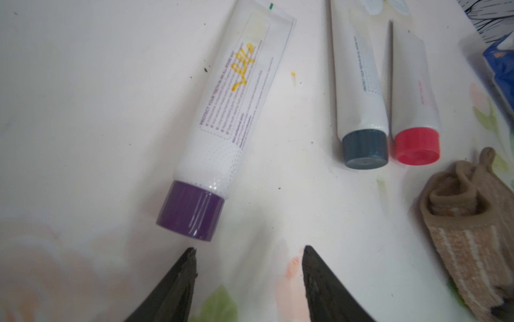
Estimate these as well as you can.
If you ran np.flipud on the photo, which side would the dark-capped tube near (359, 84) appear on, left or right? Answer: right
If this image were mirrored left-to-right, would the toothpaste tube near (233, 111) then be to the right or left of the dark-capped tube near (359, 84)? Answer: right
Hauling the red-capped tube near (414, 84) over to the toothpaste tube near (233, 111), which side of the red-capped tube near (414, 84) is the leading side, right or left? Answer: left
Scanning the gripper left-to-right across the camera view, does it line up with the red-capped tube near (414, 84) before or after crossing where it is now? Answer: after
